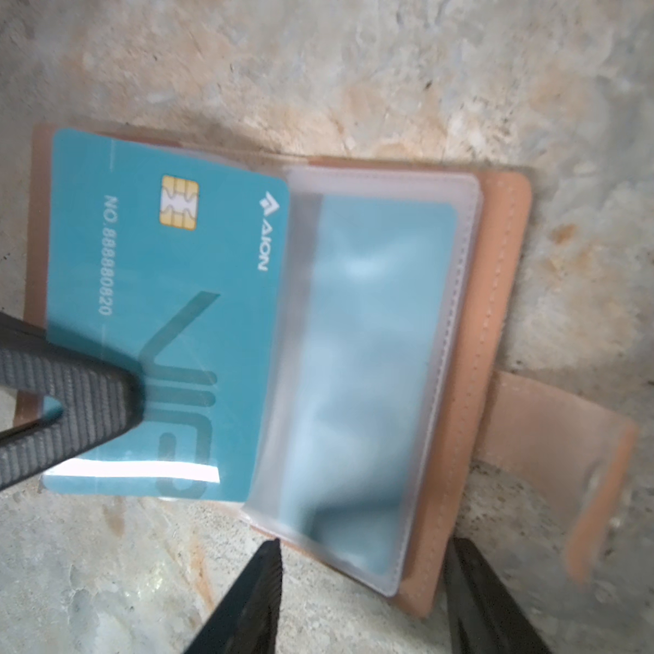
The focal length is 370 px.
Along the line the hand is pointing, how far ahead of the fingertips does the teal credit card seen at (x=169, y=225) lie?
3.3 centimeters

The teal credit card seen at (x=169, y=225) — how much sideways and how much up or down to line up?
5.1 centimeters to the left / 7.2 centimeters up

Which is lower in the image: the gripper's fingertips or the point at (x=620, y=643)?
the point at (x=620, y=643)

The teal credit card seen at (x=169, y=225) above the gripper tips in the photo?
yes

